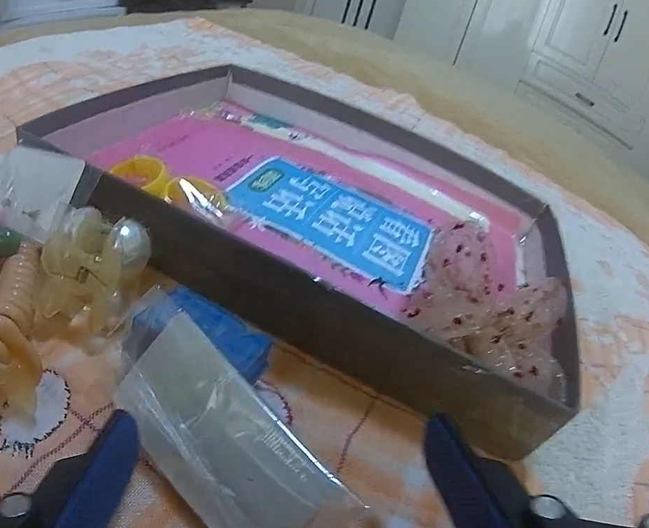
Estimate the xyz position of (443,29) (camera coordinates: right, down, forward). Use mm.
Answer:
(740, -1417, 2271)

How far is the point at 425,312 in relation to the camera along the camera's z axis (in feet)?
0.589

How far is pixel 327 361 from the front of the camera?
0.171 metres

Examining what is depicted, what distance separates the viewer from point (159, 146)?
27.7 centimetres

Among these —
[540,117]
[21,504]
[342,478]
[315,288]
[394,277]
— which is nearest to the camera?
[21,504]

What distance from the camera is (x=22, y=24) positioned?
0.999 meters

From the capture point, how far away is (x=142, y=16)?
720 mm

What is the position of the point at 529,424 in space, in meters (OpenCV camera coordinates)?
(0.082, 0.060, 0.148)

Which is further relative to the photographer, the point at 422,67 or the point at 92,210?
the point at 422,67

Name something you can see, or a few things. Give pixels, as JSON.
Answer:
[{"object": "clear plastic packet", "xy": [230, 442]}]

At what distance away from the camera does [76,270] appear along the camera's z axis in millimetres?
136

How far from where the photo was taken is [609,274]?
0.340 m

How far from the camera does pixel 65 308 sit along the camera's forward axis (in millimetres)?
135

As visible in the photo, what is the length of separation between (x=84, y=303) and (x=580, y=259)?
375 millimetres

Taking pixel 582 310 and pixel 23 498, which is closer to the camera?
pixel 23 498

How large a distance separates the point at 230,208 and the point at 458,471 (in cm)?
18.8

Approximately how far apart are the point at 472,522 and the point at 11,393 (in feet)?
0.450

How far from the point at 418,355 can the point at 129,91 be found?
25.1 cm
